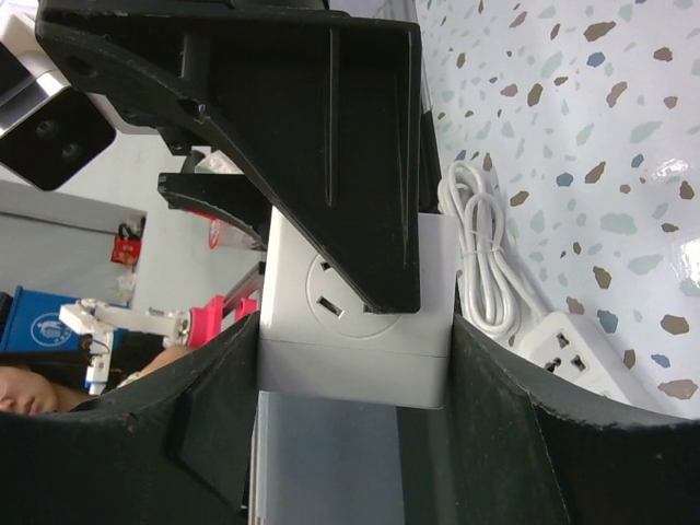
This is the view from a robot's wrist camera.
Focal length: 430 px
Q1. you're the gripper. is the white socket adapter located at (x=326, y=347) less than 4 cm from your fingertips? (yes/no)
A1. yes

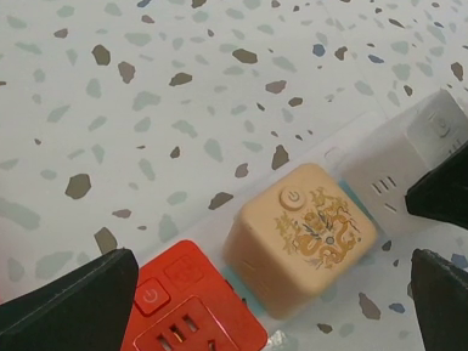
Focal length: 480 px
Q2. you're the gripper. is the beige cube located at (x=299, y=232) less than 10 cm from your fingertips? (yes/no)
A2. yes

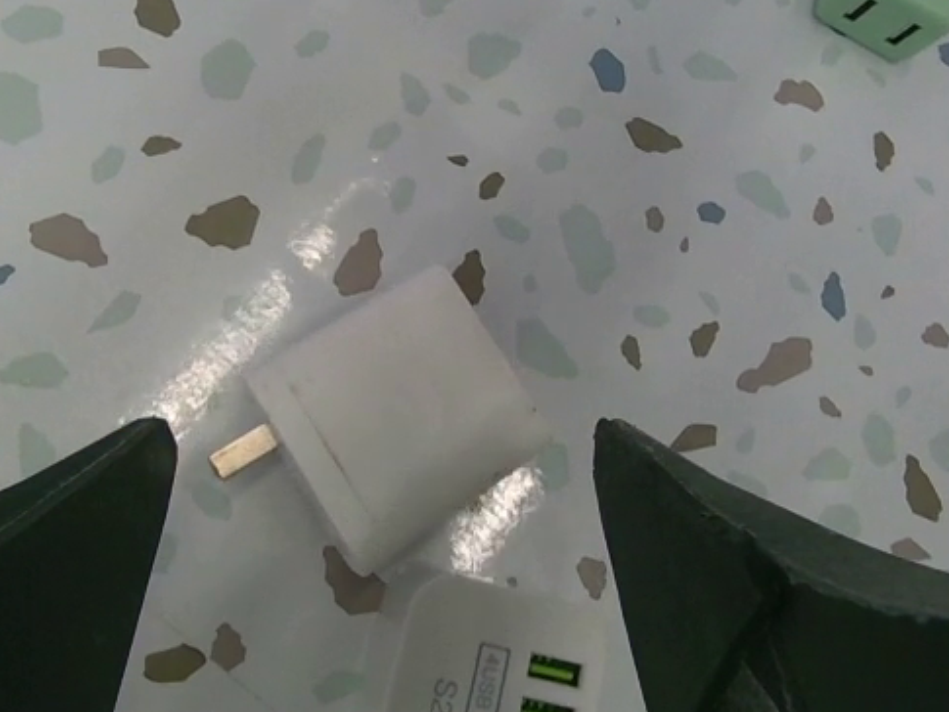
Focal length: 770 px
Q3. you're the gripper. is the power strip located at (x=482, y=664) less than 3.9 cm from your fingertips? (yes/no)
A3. no

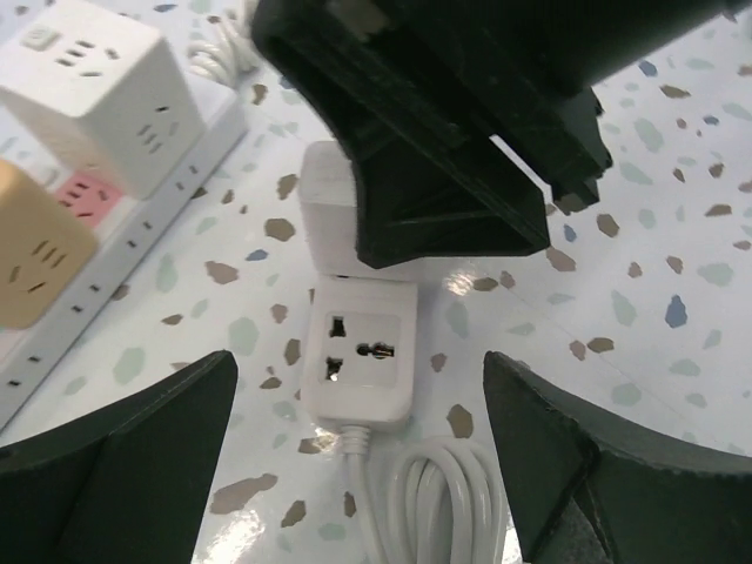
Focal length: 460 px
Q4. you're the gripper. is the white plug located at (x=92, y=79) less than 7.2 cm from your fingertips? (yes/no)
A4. no

